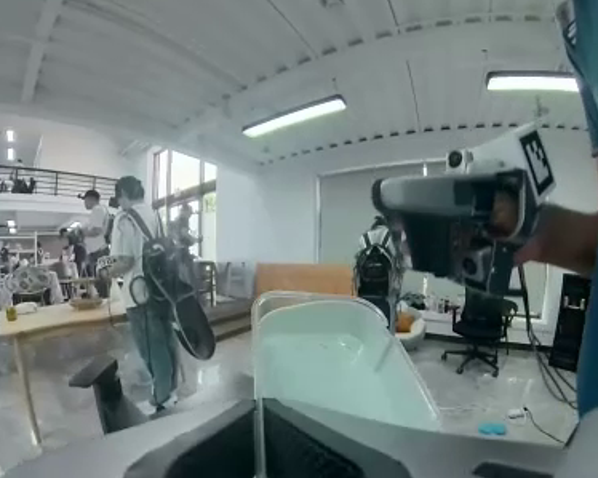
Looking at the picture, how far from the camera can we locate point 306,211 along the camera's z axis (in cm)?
423.3

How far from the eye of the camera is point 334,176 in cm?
415.5

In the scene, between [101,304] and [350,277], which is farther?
[350,277]

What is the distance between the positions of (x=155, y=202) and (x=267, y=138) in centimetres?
453.3

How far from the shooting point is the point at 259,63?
6.624ft

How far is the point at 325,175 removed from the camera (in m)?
4.162

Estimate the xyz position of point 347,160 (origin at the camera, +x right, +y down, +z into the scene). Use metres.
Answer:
(0.792, -1.256, 3.918)

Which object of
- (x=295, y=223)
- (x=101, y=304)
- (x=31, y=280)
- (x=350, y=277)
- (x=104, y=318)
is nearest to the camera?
(x=104, y=318)

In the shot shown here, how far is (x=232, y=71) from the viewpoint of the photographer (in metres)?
2.078

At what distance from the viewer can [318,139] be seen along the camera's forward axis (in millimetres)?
3721

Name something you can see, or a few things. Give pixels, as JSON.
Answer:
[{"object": "container", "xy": [341, 363]}]

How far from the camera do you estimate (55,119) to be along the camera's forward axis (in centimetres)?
168.5

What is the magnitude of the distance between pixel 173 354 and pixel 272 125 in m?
2.388

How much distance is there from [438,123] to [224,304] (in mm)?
4248

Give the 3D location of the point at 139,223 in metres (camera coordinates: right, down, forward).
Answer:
(-0.940, -0.123, 1.262)

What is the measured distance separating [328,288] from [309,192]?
1.648 metres

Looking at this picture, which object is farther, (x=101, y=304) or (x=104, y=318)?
(x=101, y=304)

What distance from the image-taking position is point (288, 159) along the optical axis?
4379mm
